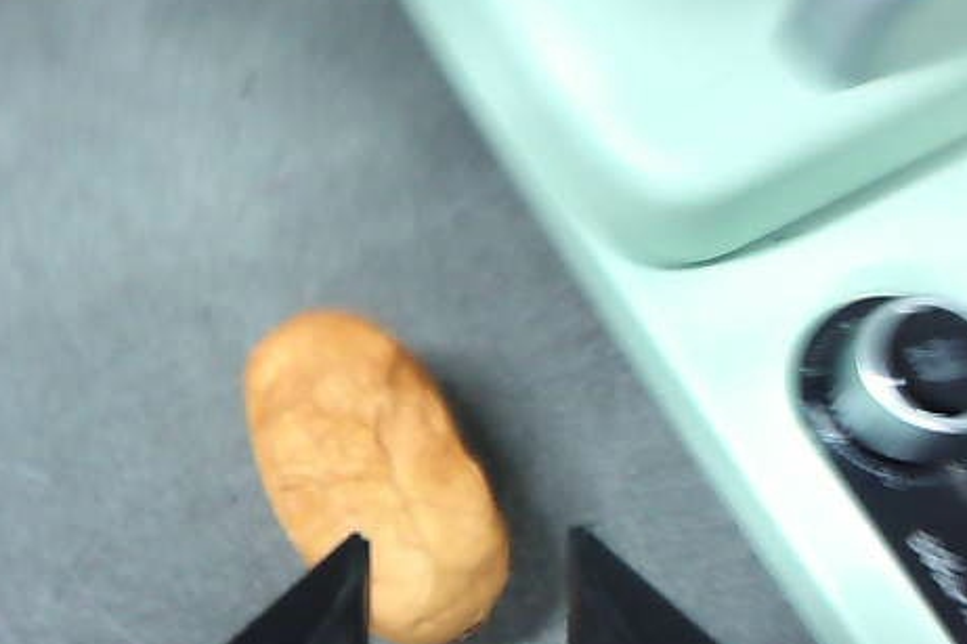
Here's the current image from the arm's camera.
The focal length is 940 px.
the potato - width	0.047 meters
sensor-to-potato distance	0.234 meters
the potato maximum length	0.092 meters
